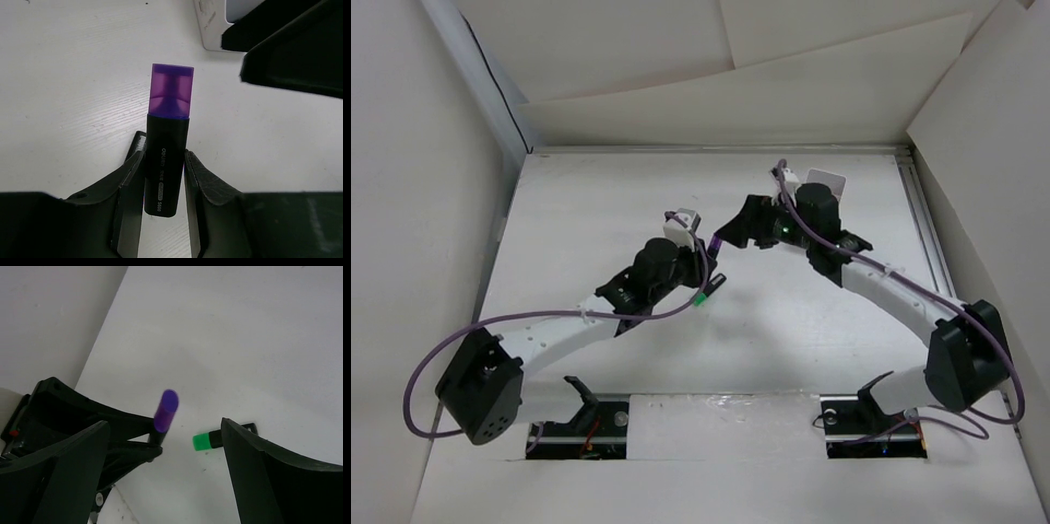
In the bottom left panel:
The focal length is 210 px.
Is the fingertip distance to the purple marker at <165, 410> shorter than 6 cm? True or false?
True.
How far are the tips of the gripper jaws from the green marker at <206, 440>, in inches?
8 in, roughly.
